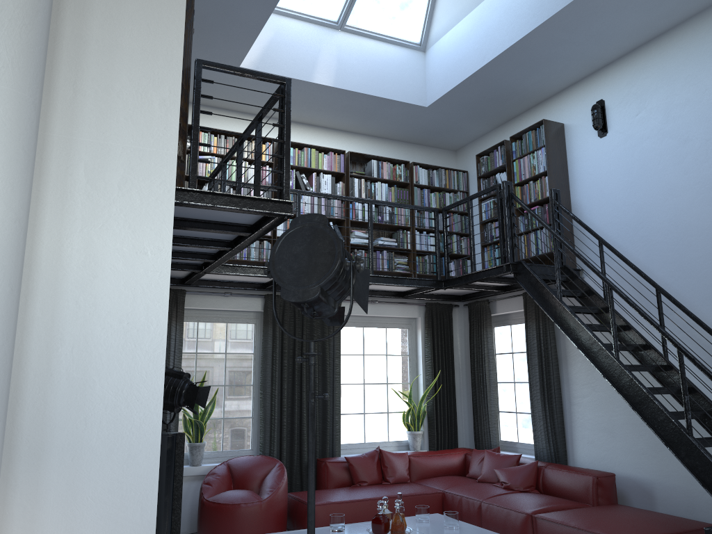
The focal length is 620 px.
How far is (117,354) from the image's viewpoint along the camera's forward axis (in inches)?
73.4

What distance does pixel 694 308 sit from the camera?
5.16 metres

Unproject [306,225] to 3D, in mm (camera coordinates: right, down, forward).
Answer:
(-200, -67, 2473)

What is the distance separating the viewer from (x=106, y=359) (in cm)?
185

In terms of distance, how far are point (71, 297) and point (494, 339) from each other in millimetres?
6434

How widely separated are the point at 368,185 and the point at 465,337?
2354mm

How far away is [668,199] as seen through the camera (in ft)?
17.9

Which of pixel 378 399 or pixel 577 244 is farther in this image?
pixel 378 399

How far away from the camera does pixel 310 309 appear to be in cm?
244

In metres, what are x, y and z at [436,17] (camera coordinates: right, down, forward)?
(0.90, -2.52, 6.90)

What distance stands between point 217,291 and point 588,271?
3887mm

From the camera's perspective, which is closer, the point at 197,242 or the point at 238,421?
the point at 197,242

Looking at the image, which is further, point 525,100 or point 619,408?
point 525,100

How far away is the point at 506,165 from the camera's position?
7079 millimetres

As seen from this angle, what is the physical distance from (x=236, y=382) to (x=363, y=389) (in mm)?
1551

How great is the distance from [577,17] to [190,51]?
11.4 ft

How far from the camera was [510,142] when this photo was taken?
7.05m

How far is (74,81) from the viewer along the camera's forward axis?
1970 millimetres

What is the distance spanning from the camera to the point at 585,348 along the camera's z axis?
5.08 metres

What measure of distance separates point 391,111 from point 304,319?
104 inches

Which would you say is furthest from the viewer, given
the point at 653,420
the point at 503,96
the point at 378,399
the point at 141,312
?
the point at 378,399

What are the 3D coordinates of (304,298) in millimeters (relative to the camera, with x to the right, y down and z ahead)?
(-196, 213, 2334)

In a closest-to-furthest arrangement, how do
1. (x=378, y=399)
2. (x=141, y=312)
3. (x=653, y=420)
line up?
1. (x=141, y=312)
2. (x=653, y=420)
3. (x=378, y=399)
